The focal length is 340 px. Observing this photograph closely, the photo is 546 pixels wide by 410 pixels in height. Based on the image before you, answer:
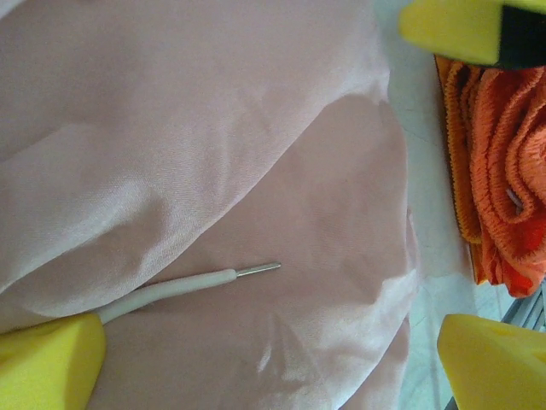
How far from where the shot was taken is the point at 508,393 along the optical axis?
0.224 feet

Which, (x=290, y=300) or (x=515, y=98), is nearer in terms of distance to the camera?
(x=290, y=300)

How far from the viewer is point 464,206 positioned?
30.7 cm

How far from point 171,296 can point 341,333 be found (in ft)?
0.215

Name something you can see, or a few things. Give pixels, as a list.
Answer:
- white string (170,290)

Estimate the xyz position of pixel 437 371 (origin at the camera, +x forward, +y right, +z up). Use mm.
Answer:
(282, 144, -140)

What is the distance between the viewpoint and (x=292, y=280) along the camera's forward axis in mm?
129

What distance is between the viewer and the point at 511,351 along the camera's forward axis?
0.069 meters

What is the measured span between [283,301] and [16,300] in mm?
79

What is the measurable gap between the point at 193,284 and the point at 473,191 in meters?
0.278

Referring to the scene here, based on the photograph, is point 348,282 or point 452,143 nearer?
point 348,282

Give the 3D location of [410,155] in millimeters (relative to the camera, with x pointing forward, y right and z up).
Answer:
(265, 113, 40)

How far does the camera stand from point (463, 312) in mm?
328

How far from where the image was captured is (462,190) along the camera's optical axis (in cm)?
30.4

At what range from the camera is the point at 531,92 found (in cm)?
25.2

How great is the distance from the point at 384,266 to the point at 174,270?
0.095 metres

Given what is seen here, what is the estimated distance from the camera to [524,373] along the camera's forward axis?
0.064m

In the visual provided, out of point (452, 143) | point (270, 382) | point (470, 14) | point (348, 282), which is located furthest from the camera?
point (452, 143)
